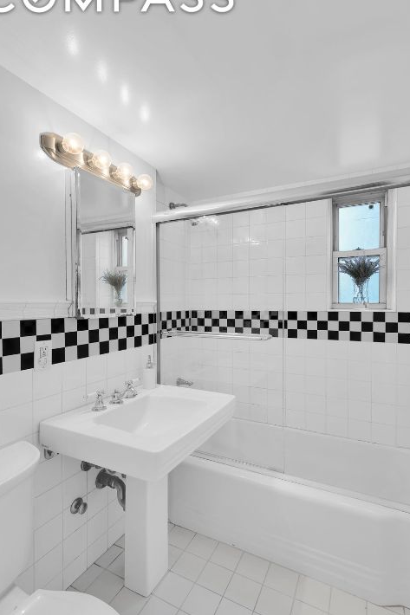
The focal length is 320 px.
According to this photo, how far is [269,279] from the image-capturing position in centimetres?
224

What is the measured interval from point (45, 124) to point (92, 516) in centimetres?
186

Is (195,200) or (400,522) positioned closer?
(400,522)

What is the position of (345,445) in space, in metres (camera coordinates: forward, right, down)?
(2.16, 0.92, 0.91)

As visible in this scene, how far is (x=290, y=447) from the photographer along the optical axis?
7.23 feet

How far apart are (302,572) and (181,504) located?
2.26ft

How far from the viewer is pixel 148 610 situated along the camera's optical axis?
1390mm

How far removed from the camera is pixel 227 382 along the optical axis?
7.34ft

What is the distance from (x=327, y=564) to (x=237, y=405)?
944mm

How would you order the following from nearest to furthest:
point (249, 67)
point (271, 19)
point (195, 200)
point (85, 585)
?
point (271, 19), point (249, 67), point (85, 585), point (195, 200)

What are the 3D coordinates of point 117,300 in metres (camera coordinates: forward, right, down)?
(1.72, -0.47, -0.04)

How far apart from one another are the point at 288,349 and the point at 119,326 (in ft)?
4.06

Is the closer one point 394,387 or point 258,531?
point 258,531

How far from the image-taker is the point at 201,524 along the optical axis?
6.02 ft

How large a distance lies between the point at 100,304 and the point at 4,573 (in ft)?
3.44

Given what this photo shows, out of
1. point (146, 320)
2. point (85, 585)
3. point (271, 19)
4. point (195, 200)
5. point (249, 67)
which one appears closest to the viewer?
point (271, 19)

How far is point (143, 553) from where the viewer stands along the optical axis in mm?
1443

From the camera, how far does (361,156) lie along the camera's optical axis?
204cm

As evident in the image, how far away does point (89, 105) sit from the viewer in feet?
4.75

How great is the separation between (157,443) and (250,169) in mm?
1837

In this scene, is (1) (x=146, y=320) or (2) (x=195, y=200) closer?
(1) (x=146, y=320)

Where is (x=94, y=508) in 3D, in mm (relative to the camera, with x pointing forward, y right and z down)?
(1648, -560, 1024)

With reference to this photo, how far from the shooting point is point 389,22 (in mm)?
1057
